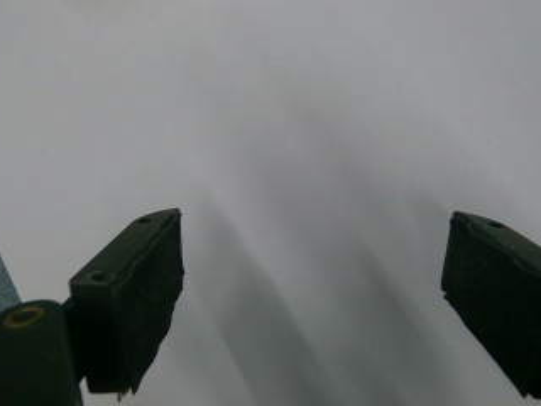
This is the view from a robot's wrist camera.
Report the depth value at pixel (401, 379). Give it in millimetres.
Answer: I'd say 111 millimetres.
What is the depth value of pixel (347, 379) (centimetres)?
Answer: It's 11.2 centimetres away.
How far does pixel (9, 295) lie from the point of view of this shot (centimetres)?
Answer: Somewhere near 21.7 centimetres.
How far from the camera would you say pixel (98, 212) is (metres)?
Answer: Around 0.132 metres.
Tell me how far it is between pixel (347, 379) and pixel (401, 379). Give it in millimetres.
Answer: I'd say 17 millimetres.
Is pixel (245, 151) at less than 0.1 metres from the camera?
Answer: No.
